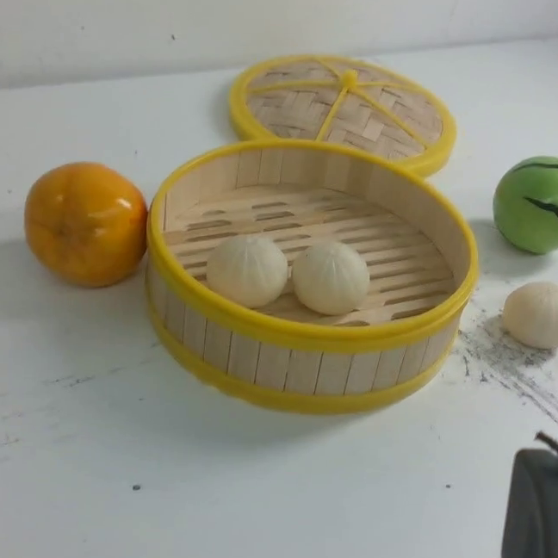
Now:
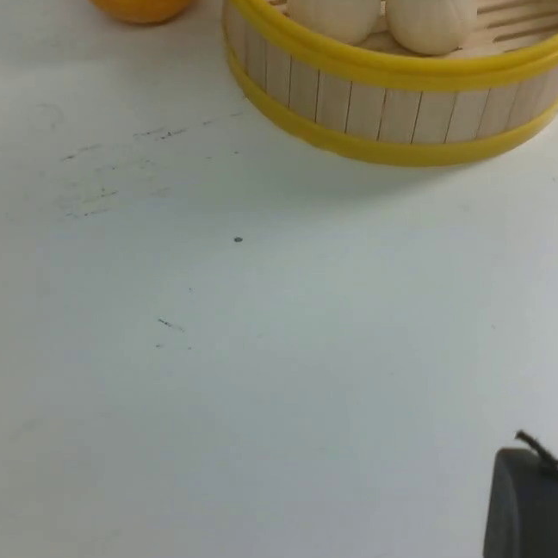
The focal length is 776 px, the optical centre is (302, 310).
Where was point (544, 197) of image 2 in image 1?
[431, 445]
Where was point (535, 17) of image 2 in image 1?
[419, 283]
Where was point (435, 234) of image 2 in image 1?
[334, 481]
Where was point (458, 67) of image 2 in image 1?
[354, 333]
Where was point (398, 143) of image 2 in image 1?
[299, 394]
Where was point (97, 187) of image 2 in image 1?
[10, 433]
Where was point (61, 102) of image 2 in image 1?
out of view
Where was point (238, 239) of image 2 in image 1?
[139, 486]
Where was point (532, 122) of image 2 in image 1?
[417, 377]
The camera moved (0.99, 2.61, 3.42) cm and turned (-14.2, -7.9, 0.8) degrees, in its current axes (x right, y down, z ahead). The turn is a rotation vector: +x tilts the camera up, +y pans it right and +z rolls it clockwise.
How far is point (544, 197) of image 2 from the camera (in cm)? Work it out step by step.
In image 1: (431, 445)
Lens distortion: small
Corrected for the turn = (431, 445) rotated by (14.2, 7.9, -0.8) degrees = (543, 250)
Shift in y = 250 − 197 = 53 px
Pixels from centre = 250 − 310 = -60 px
Depth = (focal length × move down − pixels from centre × move ahead) / shift = (776 × 2.61 − (-60) × 3.42) / 53 = (2025.36 − (-205.2)) / 53 = 2230.56 / 53 = 42.1 cm
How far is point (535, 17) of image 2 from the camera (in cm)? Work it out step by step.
In image 1: (419, 283)
Lens distortion: small
Corrected for the turn = (419, 283) rotated by (14.2, 7.9, -0.8) degrees = (538, 78)
Shift in y = 78 − 17 = 61 px
Pixels from centre = 78 − 310 = -232 px
Depth = (focal length × move down − pixels from centre × move ahead) / shift = (776 × 2.61 − (-232) × 3.42) / 61 = (2025.36 − (-793.44)) / 61 = 2818.8 / 61 = 46.2 cm
